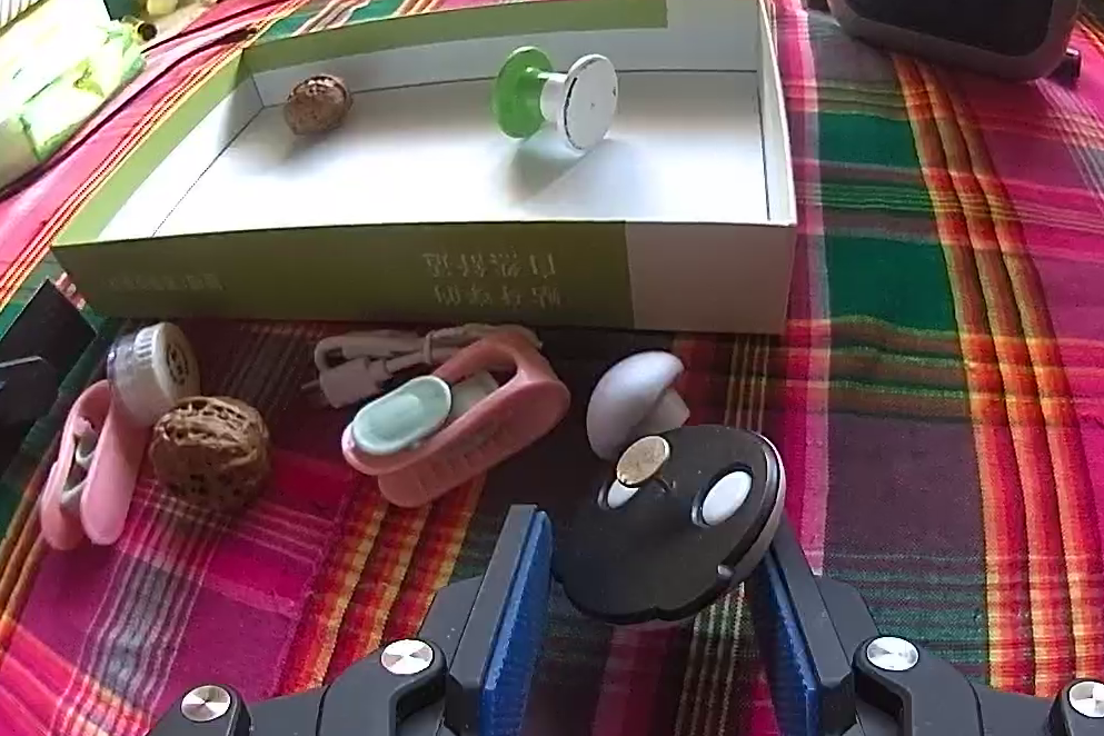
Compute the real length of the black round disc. Roughly 3.9 cm
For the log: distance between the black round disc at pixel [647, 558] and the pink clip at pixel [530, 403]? Roughly 5.4 cm
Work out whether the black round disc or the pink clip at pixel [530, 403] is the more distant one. The pink clip
